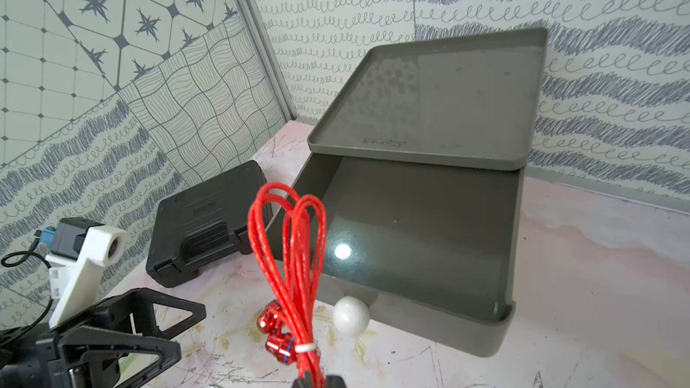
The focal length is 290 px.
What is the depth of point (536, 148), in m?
0.463
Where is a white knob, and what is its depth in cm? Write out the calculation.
Pixel: (352, 317)
Edge pixels: (333, 312), (369, 321)
Size in pixels = √((369 − 333)² + (321 − 312)²) = 37 px
Real size ≈ 2.8 cm
Distance = focal length × real size ÷ size in pixels = 290 × 2.8 ÷ 37 = 21.9 cm
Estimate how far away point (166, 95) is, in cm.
60.4
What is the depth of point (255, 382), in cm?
39.6
